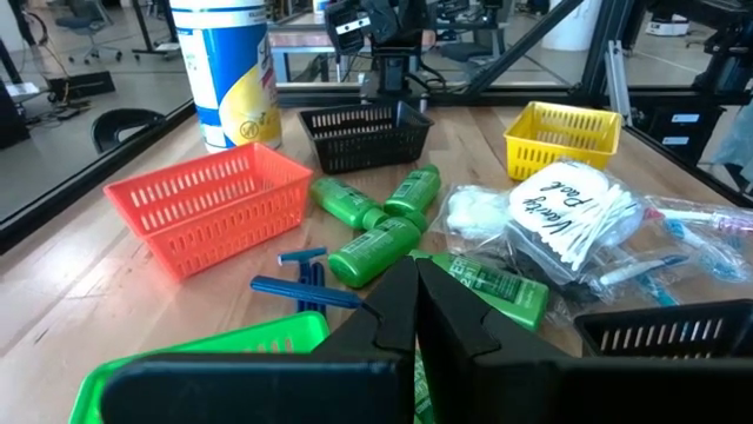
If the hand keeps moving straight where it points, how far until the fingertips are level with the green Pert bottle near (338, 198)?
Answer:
Approx. 27.3 cm
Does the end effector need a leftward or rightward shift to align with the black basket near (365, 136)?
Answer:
Left
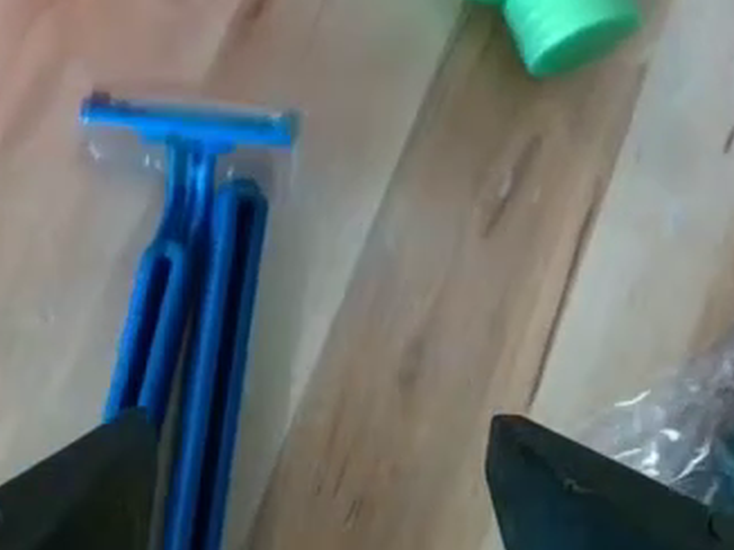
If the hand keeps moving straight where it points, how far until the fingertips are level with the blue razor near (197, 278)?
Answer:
Approx. 3.7 cm
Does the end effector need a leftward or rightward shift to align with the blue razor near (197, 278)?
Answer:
Left
